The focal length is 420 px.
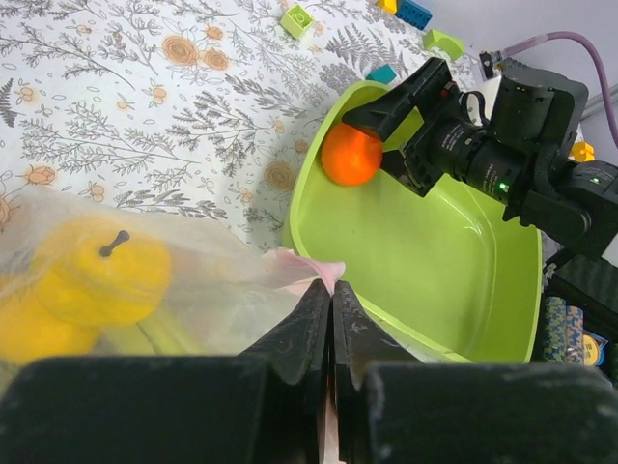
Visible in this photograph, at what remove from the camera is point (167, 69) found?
47.1 centimetres

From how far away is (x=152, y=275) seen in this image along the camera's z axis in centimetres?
31.5

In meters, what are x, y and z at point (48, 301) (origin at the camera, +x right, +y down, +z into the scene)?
(-0.181, 0.048, 0.300)

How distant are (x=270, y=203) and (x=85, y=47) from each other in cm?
24.4

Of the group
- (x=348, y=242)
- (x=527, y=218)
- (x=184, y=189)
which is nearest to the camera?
(x=527, y=218)

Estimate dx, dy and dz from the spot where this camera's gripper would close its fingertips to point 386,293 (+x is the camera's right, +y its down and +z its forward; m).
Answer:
(0.089, 0.056, 0.360)

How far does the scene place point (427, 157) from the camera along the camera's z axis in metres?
0.44

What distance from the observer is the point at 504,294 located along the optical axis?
1.828 ft

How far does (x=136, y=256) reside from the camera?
12.47 inches

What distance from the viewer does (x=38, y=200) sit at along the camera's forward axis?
14.47 inches

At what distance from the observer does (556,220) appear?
1.113ft

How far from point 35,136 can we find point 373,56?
0.47 m

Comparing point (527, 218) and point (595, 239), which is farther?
point (527, 218)

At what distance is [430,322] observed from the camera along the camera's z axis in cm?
52.6

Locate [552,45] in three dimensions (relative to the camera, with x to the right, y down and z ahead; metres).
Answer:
(0.480, -0.366, 0.782)

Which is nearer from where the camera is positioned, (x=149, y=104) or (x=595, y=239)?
(x=595, y=239)

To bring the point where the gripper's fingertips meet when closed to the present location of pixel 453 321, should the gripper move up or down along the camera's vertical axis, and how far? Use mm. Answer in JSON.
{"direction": "down", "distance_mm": 100}

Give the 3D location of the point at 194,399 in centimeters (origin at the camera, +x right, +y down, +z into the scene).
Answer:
(-0.9, 1.3, 3.2)

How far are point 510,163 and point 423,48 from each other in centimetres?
43.0

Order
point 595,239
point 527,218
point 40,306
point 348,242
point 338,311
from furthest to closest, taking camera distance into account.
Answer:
point 348,242
point 527,218
point 595,239
point 40,306
point 338,311

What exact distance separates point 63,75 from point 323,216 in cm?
30.0

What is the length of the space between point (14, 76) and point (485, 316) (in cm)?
59.8

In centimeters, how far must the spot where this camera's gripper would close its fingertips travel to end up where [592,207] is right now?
28.3

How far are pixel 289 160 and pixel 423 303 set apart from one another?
249mm

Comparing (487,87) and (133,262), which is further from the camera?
(487,87)

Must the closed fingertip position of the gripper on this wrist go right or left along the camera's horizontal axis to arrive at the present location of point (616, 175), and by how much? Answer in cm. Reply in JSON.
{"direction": "right", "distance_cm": 25.2}

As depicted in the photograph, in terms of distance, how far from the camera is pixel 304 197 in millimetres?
498
